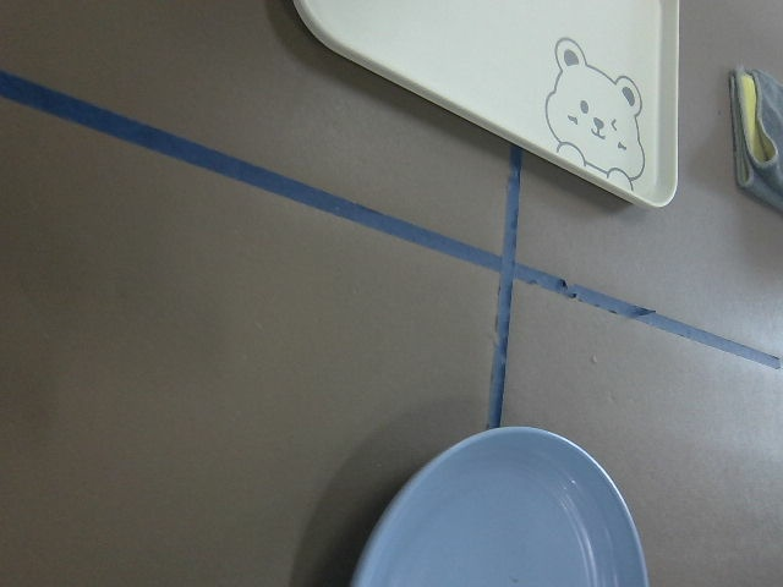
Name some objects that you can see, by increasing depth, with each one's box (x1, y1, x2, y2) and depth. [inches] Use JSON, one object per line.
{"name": "light blue bowl", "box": [352, 428, 648, 587], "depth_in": 11.7}
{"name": "white bear tray", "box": [296, 0, 679, 208], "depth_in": 15.3}
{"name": "gray folded cloth", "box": [729, 67, 783, 210], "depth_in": 19.8}

